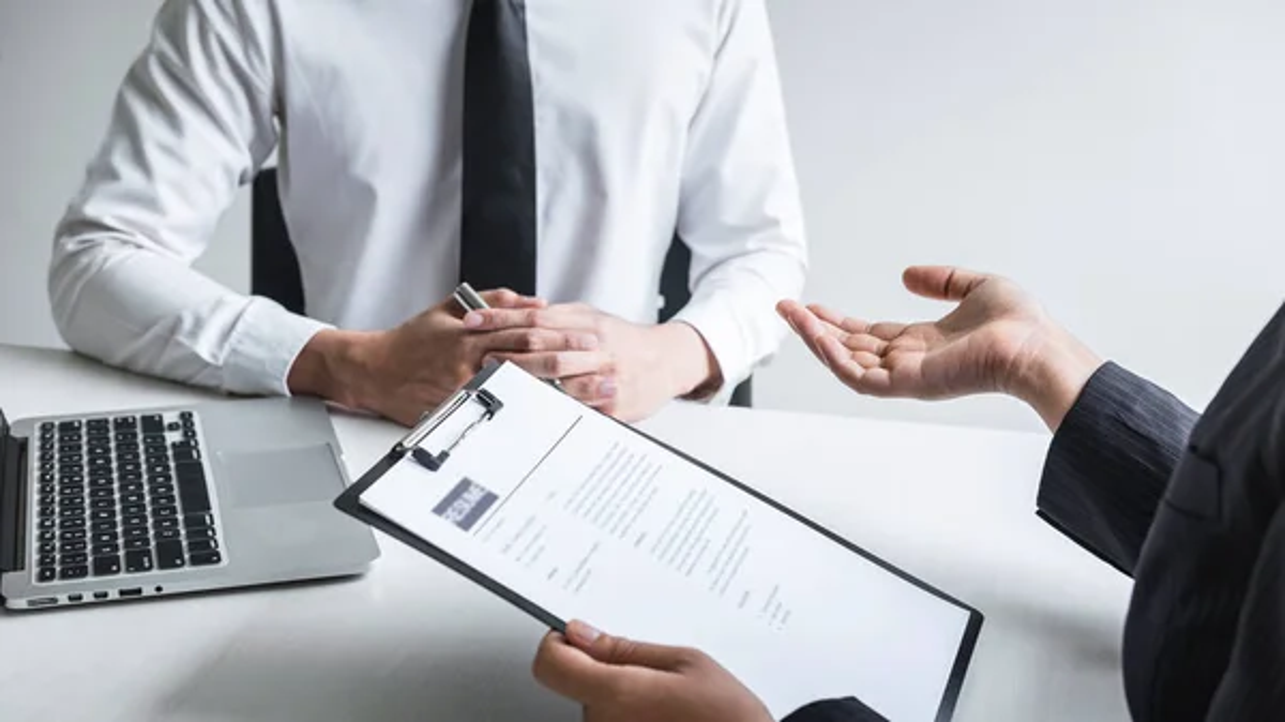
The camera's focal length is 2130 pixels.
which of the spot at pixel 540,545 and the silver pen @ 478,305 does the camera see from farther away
The silver pen @ 478,305
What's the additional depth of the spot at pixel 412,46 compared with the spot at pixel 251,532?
Roughly 1.4 ft
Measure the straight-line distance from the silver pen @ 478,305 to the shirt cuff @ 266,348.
Roughly 0.6 ft
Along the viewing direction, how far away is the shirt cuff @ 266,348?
Roughly 6.0 ft
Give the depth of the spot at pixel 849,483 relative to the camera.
Roughly 5.7 ft
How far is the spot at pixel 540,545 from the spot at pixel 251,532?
Roughly 0.9 ft
